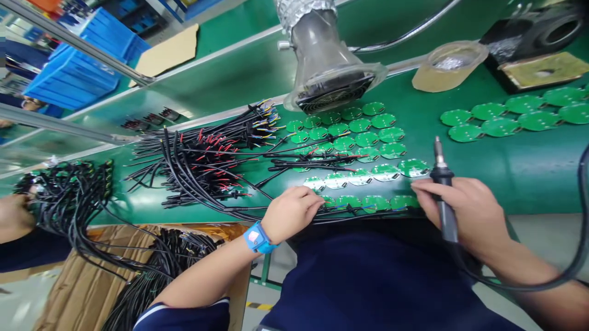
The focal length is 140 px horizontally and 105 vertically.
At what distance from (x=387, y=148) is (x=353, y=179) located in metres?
0.10

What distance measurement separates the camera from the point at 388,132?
0.29 m

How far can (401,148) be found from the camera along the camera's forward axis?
0.27 metres

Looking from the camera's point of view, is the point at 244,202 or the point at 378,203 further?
the point at 244,202

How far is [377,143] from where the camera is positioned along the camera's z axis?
0.28 metres

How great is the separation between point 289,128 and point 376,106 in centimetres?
19.9

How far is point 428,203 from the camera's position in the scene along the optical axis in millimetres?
200

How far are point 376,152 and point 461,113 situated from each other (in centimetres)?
16.4

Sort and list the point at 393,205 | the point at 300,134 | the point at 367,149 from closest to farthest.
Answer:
the point at 393,205, the point at 367,149, the point at 300,134

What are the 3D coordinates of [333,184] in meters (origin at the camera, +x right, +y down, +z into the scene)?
(0.071, 0.042, 0.287)

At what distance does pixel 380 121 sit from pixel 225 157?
365mm

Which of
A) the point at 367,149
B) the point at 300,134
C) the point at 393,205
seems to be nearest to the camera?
the point at 393,205

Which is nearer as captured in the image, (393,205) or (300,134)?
(393,205)

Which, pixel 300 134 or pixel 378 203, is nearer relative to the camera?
pixel 378 203

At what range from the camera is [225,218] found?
1.654 ft

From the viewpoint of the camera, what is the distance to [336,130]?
320 millimetres

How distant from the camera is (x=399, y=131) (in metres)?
0.28

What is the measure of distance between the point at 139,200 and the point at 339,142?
0.79m

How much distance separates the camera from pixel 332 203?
0.904ft

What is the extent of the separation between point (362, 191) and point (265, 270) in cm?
104.6

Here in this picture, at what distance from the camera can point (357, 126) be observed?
308 mm

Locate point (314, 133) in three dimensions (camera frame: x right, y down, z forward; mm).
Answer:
(40, -108, 335)

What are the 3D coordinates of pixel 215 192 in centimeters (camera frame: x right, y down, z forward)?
(-19.8, 7.7, 34.9)
